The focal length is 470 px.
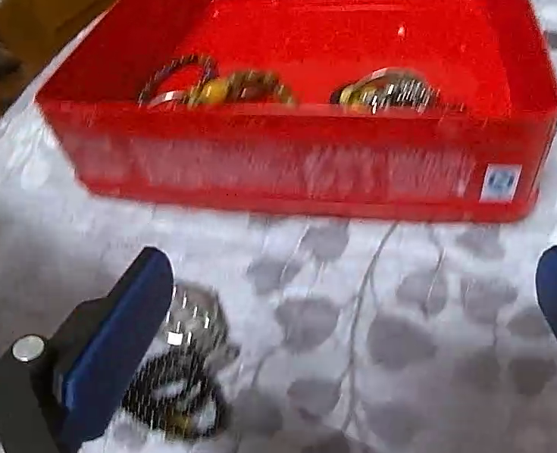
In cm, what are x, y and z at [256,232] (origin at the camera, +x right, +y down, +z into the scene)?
(-1.0, 0.3, 22.3)

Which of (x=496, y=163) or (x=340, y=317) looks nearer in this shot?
(x=496, y=163)

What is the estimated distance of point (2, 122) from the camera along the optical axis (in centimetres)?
32.4

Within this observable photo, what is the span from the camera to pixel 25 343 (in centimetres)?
7.9

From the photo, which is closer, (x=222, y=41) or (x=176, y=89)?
(x=176, y=89)

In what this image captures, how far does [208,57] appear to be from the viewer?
310 mm

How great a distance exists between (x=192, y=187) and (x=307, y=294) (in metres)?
0.07

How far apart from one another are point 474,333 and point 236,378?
3.79 inches

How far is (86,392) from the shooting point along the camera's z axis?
76 mm

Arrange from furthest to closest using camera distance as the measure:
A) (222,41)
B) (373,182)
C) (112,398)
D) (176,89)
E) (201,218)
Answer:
(222,41) > (176,89) > (201,218) > (373,182) > (112,398)

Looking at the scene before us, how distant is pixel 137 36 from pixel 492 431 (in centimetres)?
29.9

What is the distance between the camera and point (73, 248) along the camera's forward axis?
0.24 meters

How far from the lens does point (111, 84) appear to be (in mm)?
267

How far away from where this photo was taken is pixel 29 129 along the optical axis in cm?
30.6

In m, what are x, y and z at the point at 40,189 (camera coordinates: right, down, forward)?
(-0.151, -0.016, 0.267)

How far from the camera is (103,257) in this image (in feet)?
0.75

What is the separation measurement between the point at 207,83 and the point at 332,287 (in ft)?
0.54
